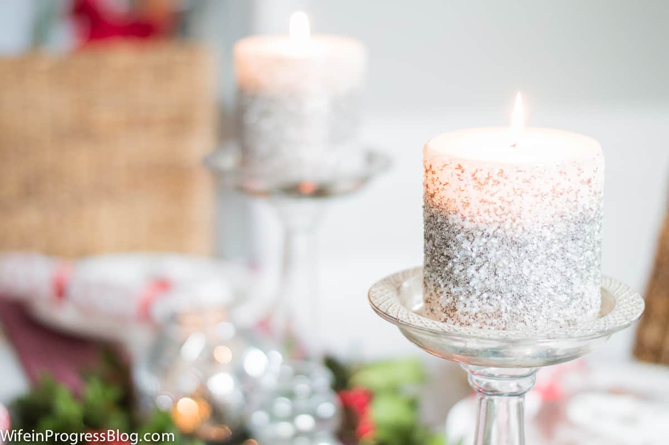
Compute the real length of the candle flame at (517, 120). Report lengths in m. Just the number.

0.022

depth from camera for the candle flame at (517, 120)
Report lengths in m. Just the number.

0.471

